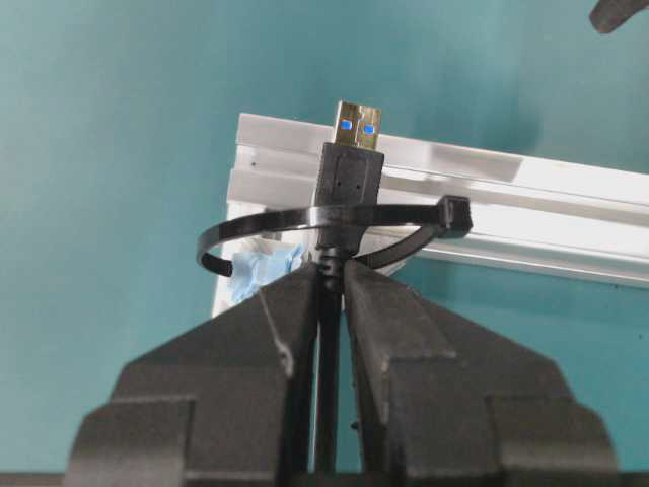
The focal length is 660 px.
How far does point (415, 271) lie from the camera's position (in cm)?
20.7

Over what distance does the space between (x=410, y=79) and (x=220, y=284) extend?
0.331 ft

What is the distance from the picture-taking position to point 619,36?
23.8 cm

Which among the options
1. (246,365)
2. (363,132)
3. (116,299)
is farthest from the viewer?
(116,299)

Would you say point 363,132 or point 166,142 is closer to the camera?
point 363,132

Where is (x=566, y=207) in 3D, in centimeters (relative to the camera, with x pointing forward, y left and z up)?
(19.0, -7.1, 1.3)

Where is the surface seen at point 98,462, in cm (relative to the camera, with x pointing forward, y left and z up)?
(6.7, 2.3, -2.1)

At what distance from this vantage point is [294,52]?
226 mm

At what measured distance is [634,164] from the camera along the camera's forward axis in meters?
0.23

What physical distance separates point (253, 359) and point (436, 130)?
0.16 metres

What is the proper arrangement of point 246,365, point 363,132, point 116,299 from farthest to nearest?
point 116,299, point 363,132, point 246,365

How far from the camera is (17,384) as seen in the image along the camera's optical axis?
7.43 inches

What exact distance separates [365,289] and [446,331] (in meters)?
0.03

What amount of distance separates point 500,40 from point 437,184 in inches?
3.05

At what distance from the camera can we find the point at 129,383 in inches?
3.04

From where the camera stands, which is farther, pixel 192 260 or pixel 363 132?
pixel 192 260

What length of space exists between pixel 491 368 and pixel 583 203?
12.5 centimetres

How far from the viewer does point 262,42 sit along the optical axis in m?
0.23

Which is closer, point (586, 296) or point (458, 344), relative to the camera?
point (458, 344)

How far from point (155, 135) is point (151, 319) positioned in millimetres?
60

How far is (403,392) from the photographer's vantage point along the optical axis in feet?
0.26

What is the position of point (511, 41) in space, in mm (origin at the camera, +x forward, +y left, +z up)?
(234, -68, 75)

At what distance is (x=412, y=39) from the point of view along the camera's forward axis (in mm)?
231
